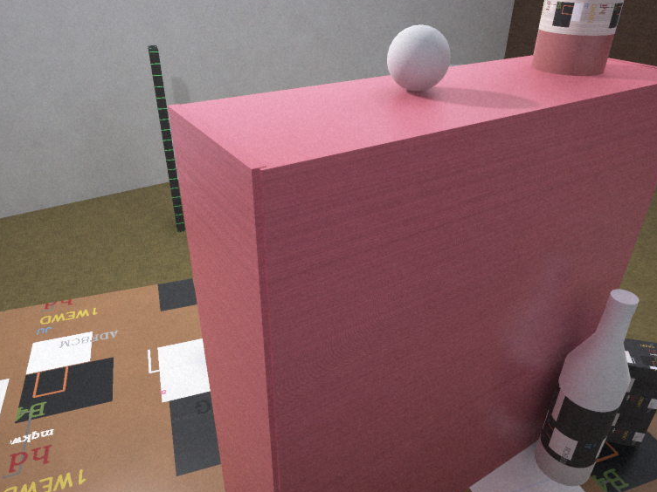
Q1. What's farther from the viewpoint: the bottle seen at (587,397) or the ball seen at (418,58)?
A1. the bottle

Q2. Taking depth into account, what's the distance between the ball seen at (418,58) and the surface at (258,224)?
A2. approximately 0.222 metres

Q3. Out of the surface at (496,373) and the surface at (304,406), which is closer in?
A3. the surface at (304,406)

Q4. Compute the depth of the surface at (258,224) in camera coordinates.
A4. approximately 0.323 metres

Q5. Out of the surface at (69,421) and the surface at (473,451), which one is the farther away?
A5. the surface at (69,421)

Q6. What's the z-distance of the surface at (492,452) from the camera?
A6. approximately 0.701 metres

Q7. The surface at (593,447) is how far from the camera?
A7. approximately 0.675 metres

